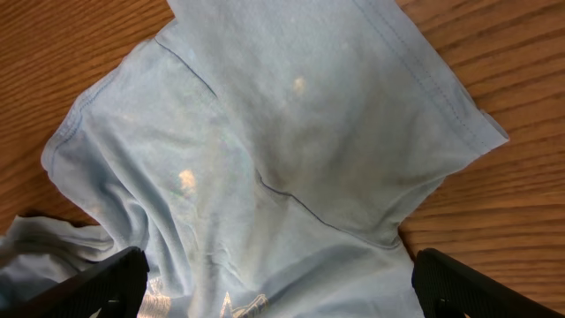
What's the along-axis gap between the gripper tips and the T-shirt at pixel <250, 154>? A rough figure will do. Tell me briefly. Estimated 0.11 m.
In the photo, does the T-shirt at pixel <250, 154> appear to the left of the hand? Yes.
